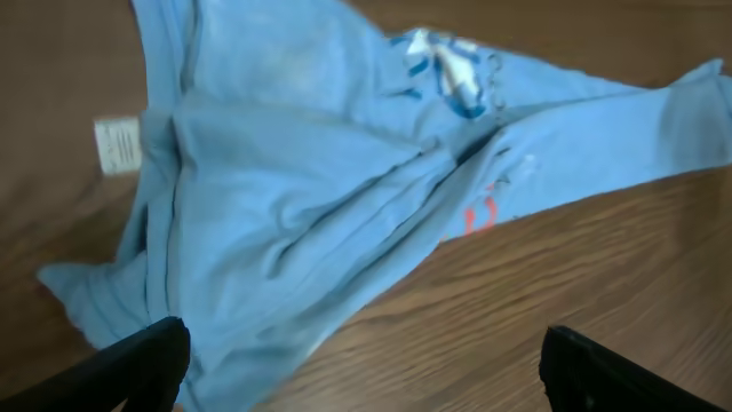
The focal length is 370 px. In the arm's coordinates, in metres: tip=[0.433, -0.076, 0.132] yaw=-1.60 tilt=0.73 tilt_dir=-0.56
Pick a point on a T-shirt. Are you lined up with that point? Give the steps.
T-shirt: pixel (285, 206)
Going straight down, the gripper lands at: (283, 302)
Error right in the image ≈ 0.001 m
Error up in the image ≈ 0.049 m
Image right, in the arm's axes = (cos(yaw), sin(yaw)) = (cos(-1.60), sin(-1.60)) = (-0.029, -1.000)
Image up, in the arm's axes = (-sin(yaw), cos(yaw)) = (1.000, -0.029)
Move = error right × image right + error up × image up = 0.001 × (-0.029, -1.000) + 0.049 × (1.000, -0.029) = (0.049, -0.002) m
Goal = tip + move = (0.433, -0.076) + (0.049, -0.002) = (0.482, -0.078) m
Distance to move = √(0.049² + (-0.002)²) = 0.049 m
Lined up (within 0.02 m)? 0.049 ≥ 0.02, so no
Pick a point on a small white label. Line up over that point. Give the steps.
Small white label: pixel (118, 145)
Going straight down, the gripper lands at: (283, 302)
Error right in the image ≈ -0.082 m
Error up in the image ≈ 0.079 m
Image right, in the arm's axes = (cos(yaw), sin(yaw)) = (cos(-1.60), sin(-1.60)) = (-0.029, -1.000)
Image up, in the arm's axes = (-sin(yaw), cos(yaw)) = (1.000, -0.029)
Move = error right × image right + error up × image up = -0.082 × (-0.029, -1.000) + 0.079 × (1.000, -0.029) = (0.081, 0.080) m
Goal = tip + move = (0.433, -0.076) + (0.081, 0.080) = (0.514, 0.004) m
Distance to move = √(0.081² + 0.080²) = 0.114 m
Already lined up (within 0.02 m)? 0.114 ≥ 0.02, so no
